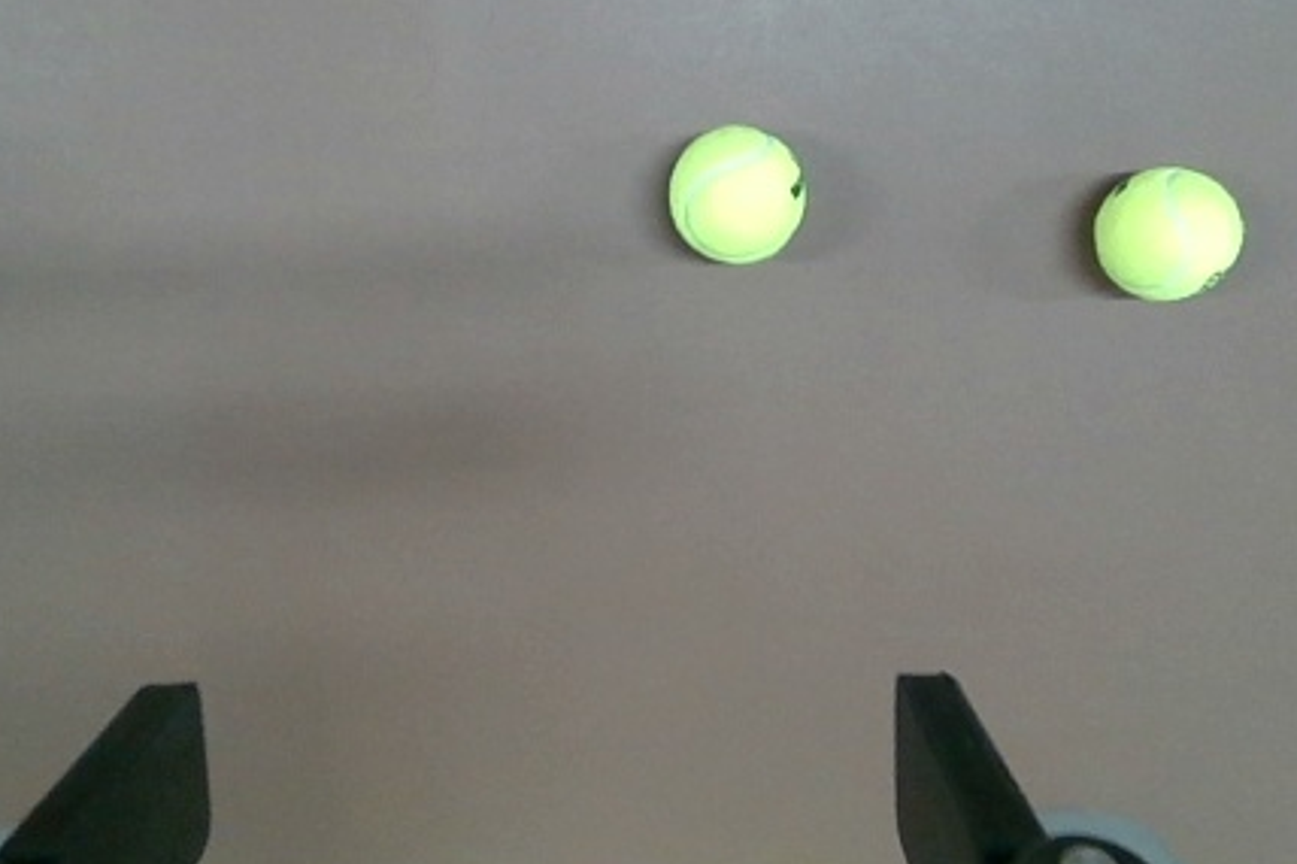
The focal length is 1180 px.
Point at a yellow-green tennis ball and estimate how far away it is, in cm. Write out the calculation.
Location: (737, 192)
Endpoints: (737, 125), (737, 262)
Size in pixels = 262 - 125 = 137 px
Real size ≈ 6.6 cm
Depth = focal length * real size / size in pixels = 1180 * 6.6 / 137 = 56.8 cm
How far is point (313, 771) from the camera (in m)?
0.665
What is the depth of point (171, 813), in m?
0.139
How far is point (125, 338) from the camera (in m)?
0.625
